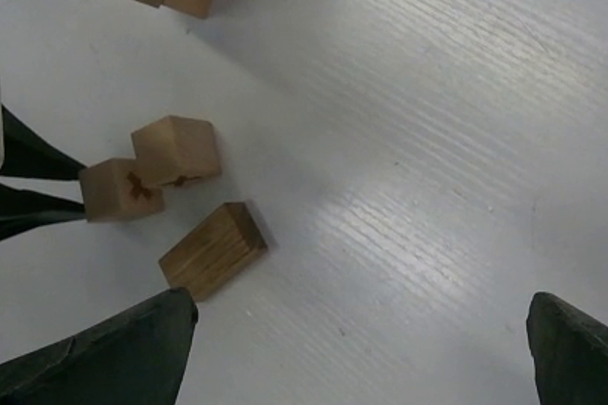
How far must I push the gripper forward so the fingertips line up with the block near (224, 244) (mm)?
106 mm
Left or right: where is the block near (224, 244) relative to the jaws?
left
